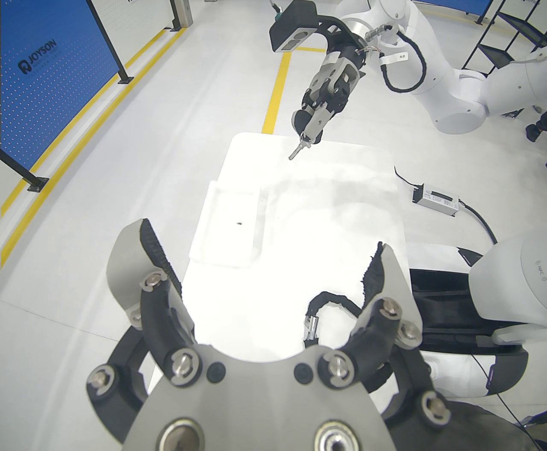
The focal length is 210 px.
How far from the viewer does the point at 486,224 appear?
1286 millimetres

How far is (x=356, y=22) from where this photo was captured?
0.27 metres

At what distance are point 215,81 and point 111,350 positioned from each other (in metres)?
2.50

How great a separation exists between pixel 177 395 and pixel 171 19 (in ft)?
14.14

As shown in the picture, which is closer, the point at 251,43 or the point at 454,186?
the point at 454,186

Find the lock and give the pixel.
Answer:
[295, 151]

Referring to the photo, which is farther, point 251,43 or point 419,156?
point 251,43

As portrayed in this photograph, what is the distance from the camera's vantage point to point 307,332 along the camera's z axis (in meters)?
0.48

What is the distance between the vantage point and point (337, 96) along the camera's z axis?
282 millimetres

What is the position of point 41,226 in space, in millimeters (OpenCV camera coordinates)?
(-1562, -16, 1345)

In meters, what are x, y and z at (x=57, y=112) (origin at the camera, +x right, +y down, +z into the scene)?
(-1.758, -1.002, 1.598)

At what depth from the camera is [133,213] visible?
4.506ft

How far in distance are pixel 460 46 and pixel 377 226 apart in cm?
412.8

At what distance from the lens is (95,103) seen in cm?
202.5

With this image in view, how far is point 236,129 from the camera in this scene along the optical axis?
69.15 inches

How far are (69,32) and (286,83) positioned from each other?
78.20 inches

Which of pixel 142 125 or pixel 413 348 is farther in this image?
pixel 142 125

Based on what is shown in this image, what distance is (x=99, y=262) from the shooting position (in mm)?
1210
